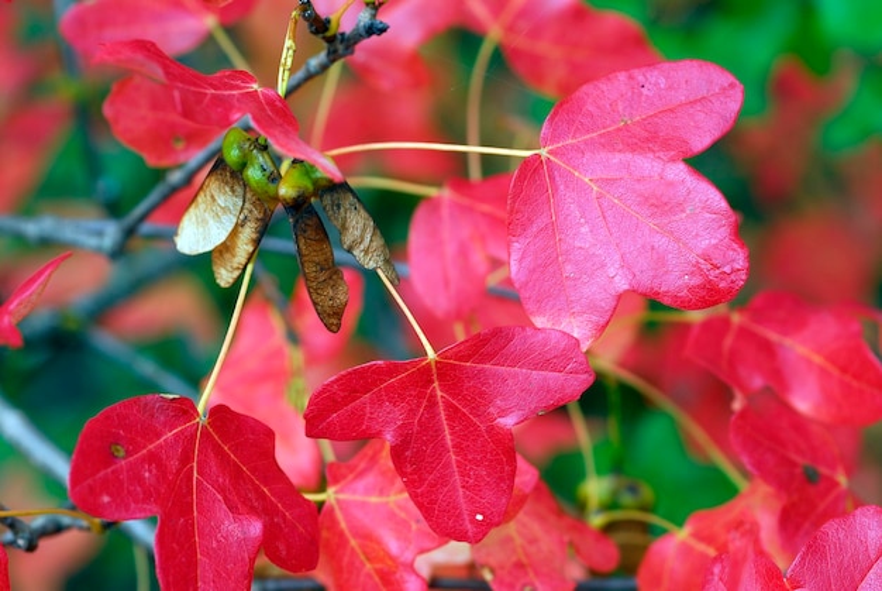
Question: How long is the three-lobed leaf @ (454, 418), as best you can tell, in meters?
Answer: 0.042

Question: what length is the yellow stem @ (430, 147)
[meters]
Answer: 0.031

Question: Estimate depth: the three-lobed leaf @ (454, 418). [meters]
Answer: 0.216

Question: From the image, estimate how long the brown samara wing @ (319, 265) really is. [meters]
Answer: 0.019

